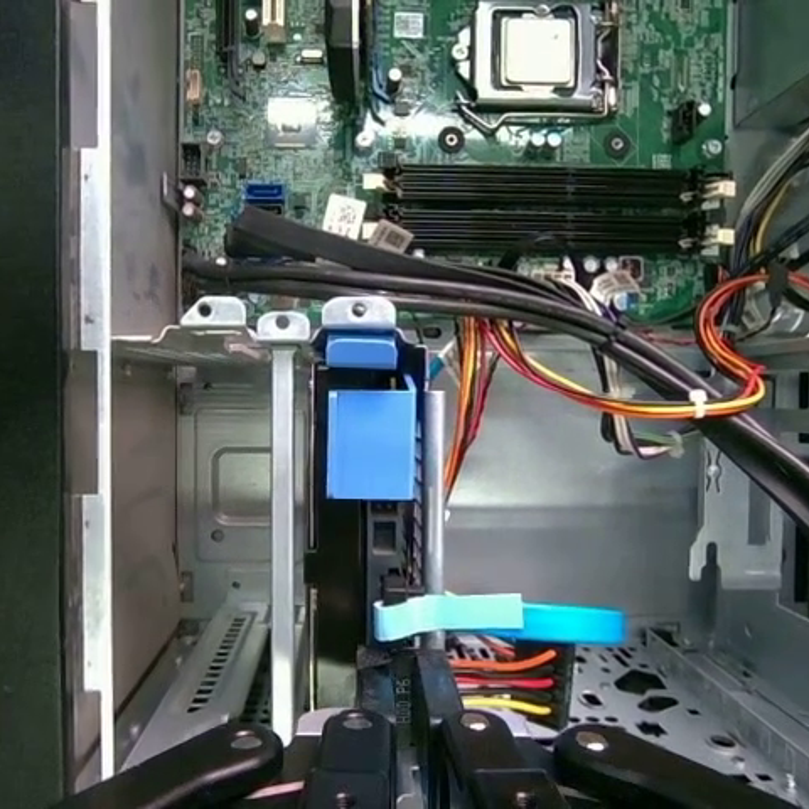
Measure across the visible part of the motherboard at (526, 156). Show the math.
Actual size ≈ 24.3 cm
Edges: (181, 150), (725, 161)
Size in pixels = √((725 − 181)² + (161 − 150)²) = 544 px
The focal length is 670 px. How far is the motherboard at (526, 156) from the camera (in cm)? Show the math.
Depth = focal length × actual size ÷ size in pixels = 670 × 24.3 ÷ 544 = 29.9 cm
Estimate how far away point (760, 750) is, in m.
0.217
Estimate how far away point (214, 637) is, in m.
0.270
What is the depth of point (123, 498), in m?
0.225
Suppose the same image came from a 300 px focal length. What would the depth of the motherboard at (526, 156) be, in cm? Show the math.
Depth = focal length × actual size ÷ size in pixels = 300 × 24.3 ÷ 544 = 13.4 cm
